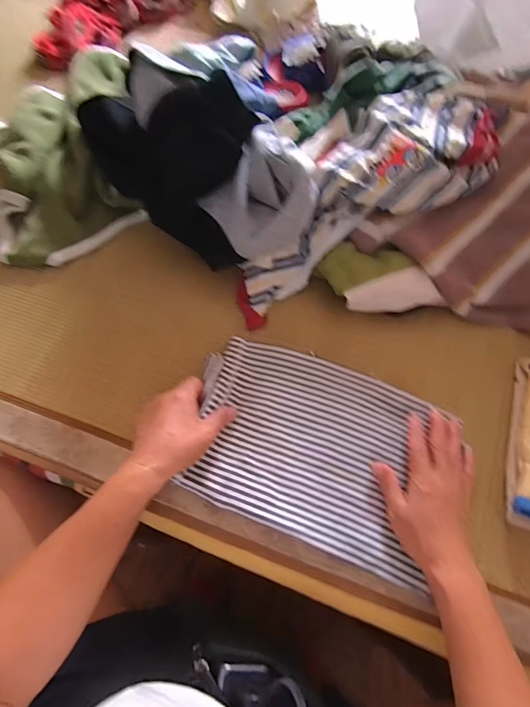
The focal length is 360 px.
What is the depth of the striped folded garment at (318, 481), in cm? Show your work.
Edges: (174, 481), (428, 593)
Real span ~ 33.0 cm
Span in pixels = sqrt((428 - 174)**2 + (593 - 481)**2) = 278 px
Distance = focal length * real span / span in pixels = 360 * 33.0 / 278 = 42.7 cm
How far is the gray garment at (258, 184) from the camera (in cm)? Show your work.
Edges: (306, 154), (234, 251)
Real span ~ 15.5 cm
Span in pixels = sqrt((306 - 234)**2 + (251 - 154)**2) = 121 px
Distance = focal length * real span / span in pixels = 360 * 15.5 / 121 = 46.1 cm
